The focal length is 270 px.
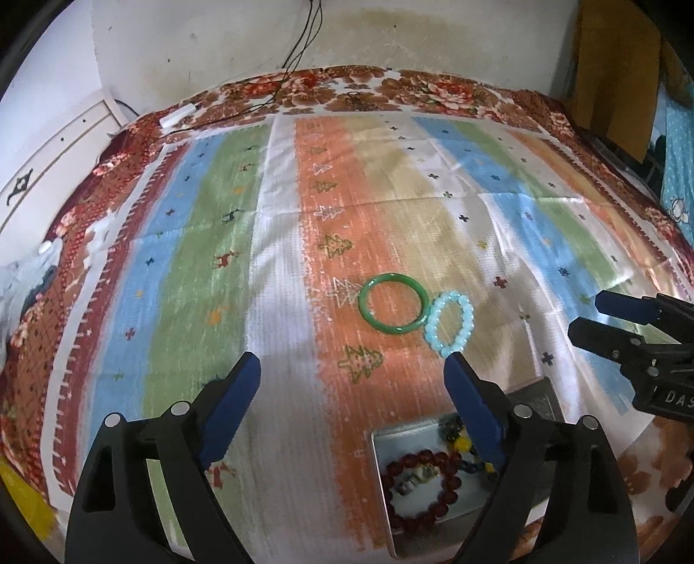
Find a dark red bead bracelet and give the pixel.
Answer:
[418,490]

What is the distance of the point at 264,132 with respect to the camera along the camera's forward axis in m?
0.544

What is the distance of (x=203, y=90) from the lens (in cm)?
71.1

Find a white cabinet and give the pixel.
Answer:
[52,147]

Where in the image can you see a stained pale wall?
[216, 39]

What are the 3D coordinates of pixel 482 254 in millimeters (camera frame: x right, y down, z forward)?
(171, -42, 318)

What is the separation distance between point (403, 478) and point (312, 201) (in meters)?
0.361

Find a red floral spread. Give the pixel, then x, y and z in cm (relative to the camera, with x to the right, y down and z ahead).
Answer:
(390, 88), at (13.4, -68.2, 73.0)

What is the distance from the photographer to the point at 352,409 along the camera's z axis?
20.9 centimetres

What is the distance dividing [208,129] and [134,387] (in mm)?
712

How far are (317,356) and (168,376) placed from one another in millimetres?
157

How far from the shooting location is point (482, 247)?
12.78 inches

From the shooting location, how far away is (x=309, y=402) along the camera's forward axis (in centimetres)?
21.0

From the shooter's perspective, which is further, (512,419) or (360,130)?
(360,130)

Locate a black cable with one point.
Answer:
(299,52)

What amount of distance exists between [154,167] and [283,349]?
61.9 centimetres

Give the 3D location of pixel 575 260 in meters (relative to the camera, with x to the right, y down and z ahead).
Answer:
(0.366, -0.042, 0.320)

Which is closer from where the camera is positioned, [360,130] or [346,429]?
[346,429]

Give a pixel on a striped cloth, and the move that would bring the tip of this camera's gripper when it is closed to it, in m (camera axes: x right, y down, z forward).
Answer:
(277, 269), offset (-0.084, -0.054, 0.166)

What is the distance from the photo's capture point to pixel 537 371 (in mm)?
213

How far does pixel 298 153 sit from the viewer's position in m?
0.470

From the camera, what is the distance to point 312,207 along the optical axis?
370 mm

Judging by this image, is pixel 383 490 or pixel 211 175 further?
pixel 211 175
